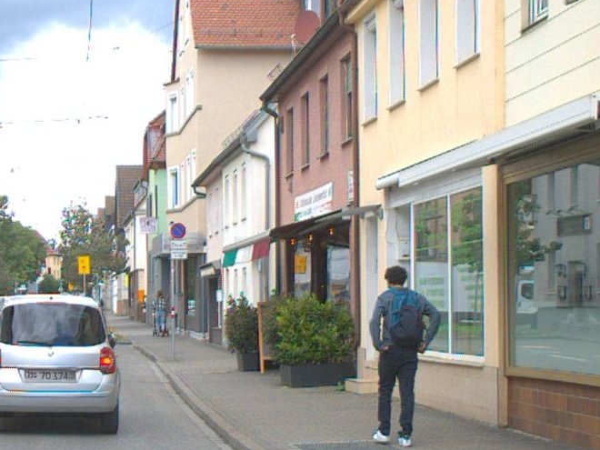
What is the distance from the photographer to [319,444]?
15.3 metres

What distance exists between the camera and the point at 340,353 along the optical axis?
2417cm

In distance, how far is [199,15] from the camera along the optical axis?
177ft

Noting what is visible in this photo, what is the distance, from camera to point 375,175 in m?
22.6

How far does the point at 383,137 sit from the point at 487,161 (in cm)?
732

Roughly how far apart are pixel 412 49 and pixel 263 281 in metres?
16.6

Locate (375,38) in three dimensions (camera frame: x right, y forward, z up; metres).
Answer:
(1.13, 23.17, 2.73)

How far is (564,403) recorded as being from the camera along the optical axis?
1467 cm

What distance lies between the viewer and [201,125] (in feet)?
173

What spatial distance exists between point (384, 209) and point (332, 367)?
335 cm

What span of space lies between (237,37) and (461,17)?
117 feet

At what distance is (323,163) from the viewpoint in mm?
27374

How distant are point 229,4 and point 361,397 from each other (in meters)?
34.7

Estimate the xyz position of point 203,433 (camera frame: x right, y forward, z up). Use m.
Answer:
(-1.16, 17.68, -2.39)

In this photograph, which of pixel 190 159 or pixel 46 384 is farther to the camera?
pixel 190 159

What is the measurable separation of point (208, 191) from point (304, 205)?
64.6 feet

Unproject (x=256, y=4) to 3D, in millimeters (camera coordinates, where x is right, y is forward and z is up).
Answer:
(-1609, 54505, 7725)

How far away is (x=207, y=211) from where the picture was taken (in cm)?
4902

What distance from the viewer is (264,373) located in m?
29.1
